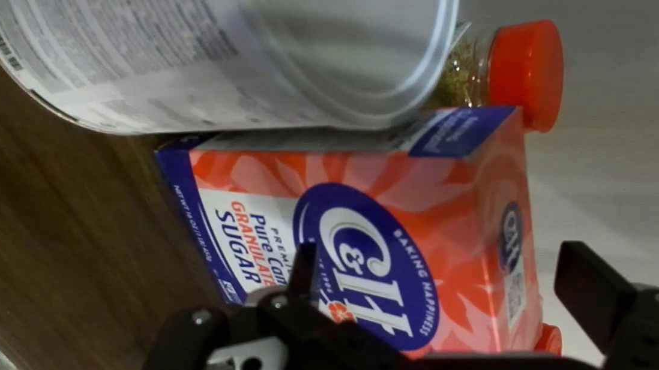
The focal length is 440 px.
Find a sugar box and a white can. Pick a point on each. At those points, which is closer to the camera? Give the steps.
Sugar box: pixel (386, 233), depth ≈ 14.5 cm
White can: pixel (200, 66), depth ≈ 10.6 cm
Compare the depths: 10.6 < 14.5
Closer: white can
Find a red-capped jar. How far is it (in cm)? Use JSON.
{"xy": [524, 72], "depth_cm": 20.7}
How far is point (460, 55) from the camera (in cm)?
22.4
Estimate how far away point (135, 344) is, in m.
0.220
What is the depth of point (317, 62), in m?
0.099
